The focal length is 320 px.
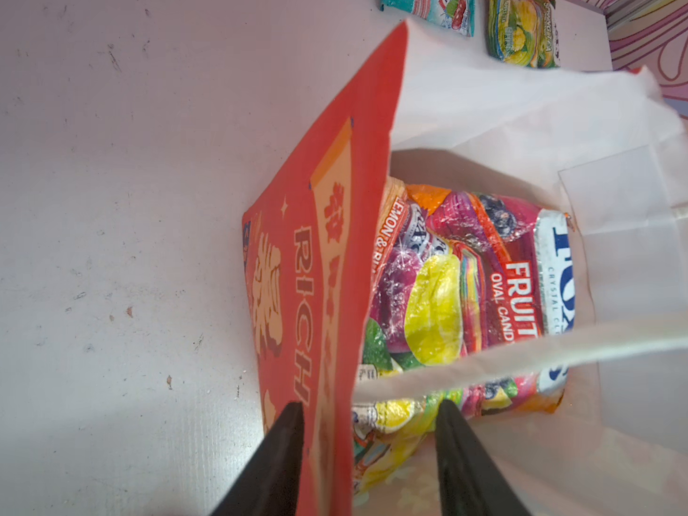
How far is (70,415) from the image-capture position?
260 mm

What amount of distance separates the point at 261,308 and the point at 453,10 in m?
0.428

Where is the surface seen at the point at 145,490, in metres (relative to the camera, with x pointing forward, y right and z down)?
(0.275, -0.159, 0.175)

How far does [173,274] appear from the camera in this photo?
0.286 meters

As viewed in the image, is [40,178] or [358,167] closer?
[358,167]

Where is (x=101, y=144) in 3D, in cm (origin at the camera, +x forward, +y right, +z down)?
(27.0, -19.8, -8.8)

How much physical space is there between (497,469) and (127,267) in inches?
11.72

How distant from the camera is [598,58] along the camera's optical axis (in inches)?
21.81

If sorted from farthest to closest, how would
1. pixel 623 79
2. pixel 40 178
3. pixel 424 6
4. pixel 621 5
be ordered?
pixel 621 5 → pixel 424 6 → pixel 40 178 → pixel 623 79

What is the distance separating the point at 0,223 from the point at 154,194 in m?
0.098

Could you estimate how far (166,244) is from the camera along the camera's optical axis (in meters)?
0.285

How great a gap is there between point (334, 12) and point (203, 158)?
0.725 feet

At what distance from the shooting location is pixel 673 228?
0.439ft

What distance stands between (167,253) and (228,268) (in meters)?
0.051

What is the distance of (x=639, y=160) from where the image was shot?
132mm

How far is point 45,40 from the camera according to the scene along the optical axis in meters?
0.259

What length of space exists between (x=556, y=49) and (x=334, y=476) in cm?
60.6

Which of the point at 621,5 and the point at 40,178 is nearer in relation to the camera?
the point at 40,178

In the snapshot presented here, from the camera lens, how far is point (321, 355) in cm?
9.7

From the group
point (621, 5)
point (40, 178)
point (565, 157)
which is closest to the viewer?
point (565, 157)

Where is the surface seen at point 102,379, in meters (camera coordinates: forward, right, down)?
(0.267, -0.189, 0.089)

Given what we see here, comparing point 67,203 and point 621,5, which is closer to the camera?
point 67,203

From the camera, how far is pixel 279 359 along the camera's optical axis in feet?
0.532
